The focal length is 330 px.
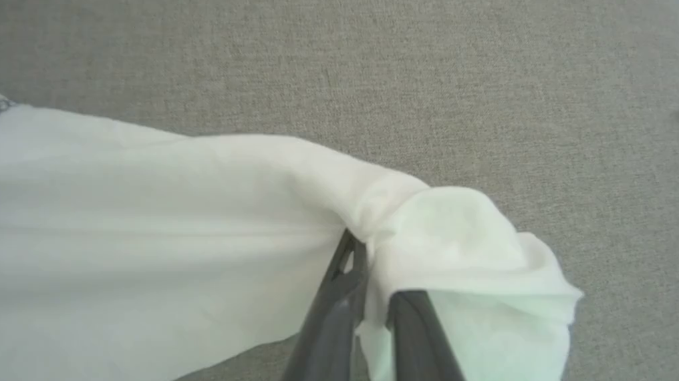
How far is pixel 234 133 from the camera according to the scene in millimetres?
135

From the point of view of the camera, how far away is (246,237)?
134mm

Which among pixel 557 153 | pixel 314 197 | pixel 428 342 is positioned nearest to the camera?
pixel 428 342

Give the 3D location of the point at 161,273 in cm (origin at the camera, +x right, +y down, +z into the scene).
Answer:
(-6.9, 3.3, 13.1)

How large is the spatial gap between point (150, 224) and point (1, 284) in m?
0.058

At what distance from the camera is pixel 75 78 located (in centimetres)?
13.4

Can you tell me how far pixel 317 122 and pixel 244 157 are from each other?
3.3cm

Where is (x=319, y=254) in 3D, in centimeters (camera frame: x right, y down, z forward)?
(-0.7, 2.6, 13.2)

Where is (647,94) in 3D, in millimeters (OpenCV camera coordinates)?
(175, -55, 173)

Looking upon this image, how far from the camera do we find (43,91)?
132 millimetres

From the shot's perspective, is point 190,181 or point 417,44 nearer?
point 190,181

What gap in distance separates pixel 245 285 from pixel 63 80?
4.25 inches

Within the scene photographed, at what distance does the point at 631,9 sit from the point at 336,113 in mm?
203

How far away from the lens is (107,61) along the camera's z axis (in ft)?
0.448

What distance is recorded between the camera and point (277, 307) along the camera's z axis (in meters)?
0.133

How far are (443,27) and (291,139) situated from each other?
94mm

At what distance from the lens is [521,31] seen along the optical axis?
6.60 inches

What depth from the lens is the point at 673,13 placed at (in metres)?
0.198

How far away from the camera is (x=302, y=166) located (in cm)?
12.8

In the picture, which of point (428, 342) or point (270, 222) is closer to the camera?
point (428, 342)

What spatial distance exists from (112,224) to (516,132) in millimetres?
179

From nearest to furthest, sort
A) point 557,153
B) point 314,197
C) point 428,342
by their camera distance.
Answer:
1. point 428,342
2. point 314,197
3. point 557,153
